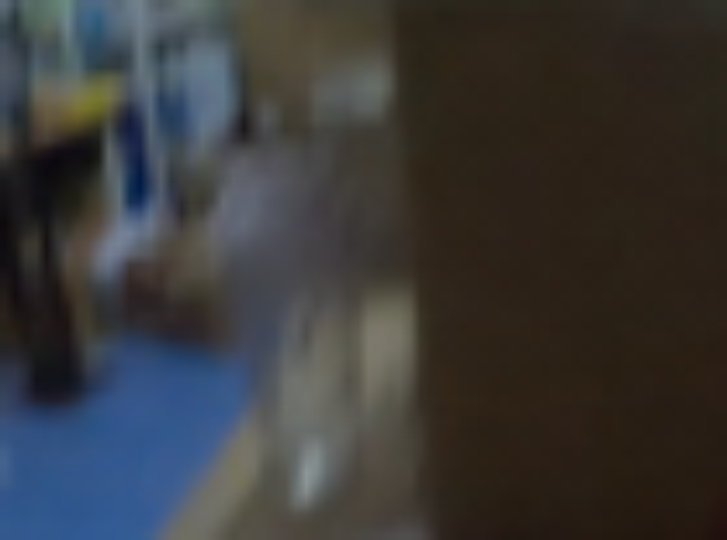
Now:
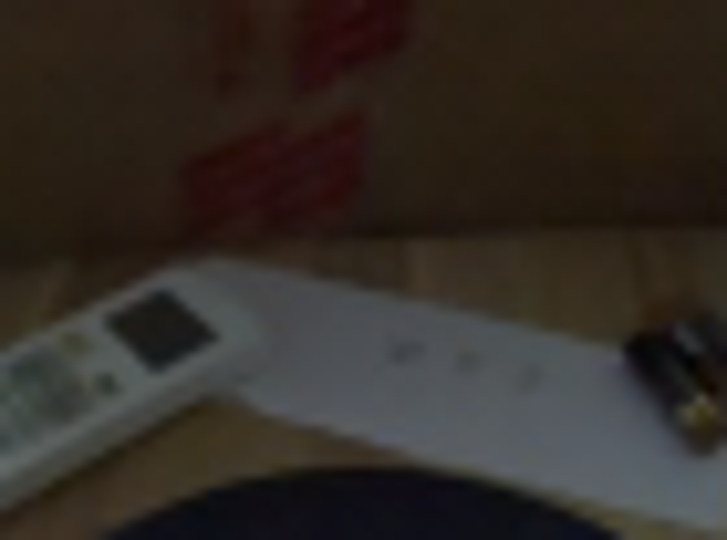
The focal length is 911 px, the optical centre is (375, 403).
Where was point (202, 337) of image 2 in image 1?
out of view
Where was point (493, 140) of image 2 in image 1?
out of view
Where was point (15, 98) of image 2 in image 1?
[609, 450]
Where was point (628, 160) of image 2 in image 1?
out of view
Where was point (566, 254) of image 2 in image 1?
out of view
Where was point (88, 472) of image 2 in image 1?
out of view
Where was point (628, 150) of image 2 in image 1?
out of view
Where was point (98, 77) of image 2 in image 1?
[671, 442]
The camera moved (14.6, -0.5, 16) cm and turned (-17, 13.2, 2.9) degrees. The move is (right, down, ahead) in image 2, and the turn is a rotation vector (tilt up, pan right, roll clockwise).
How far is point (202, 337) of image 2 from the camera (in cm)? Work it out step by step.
Same point in image 1: out of view, so can't triangulate
Depth ≈ 31.0 cm
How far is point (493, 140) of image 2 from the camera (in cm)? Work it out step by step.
Same point in image 1: out of view, so can't triangulate
Depth ≈ 35.2 cm
